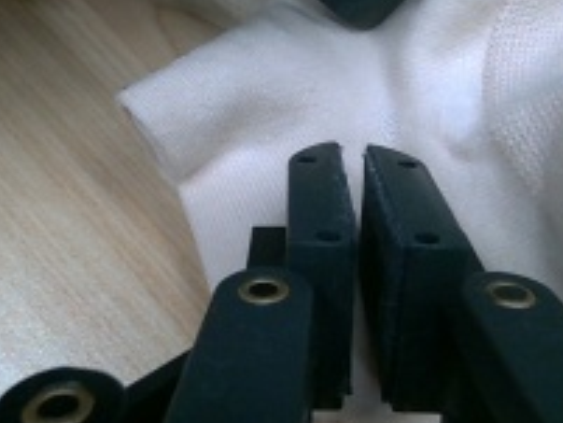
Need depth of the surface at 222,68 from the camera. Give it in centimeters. Roughly 10.9 cm
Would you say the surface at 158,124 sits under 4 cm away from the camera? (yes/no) No
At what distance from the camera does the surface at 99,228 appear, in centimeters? Roughly 12.1 cm
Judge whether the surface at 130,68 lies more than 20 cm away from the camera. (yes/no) No
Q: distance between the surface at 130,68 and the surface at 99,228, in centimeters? Roughly 3.9 cm
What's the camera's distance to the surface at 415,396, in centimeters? Roughly 7.6 cm
